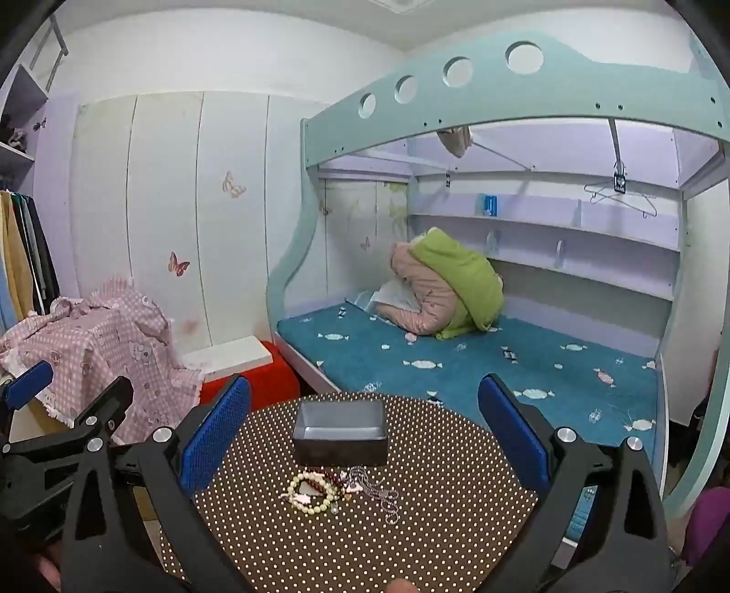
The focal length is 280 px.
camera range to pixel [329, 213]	167 centimetres
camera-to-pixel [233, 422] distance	9 centimetres
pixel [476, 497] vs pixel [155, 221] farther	pixel [155, 221]
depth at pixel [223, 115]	108 centimetres
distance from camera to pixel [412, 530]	28 centimetres
